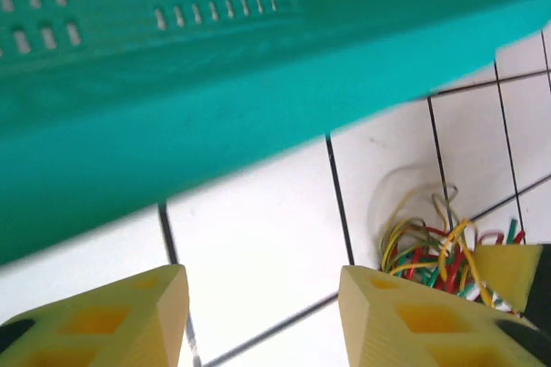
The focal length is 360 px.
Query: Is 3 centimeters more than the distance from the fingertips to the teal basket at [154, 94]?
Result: nope
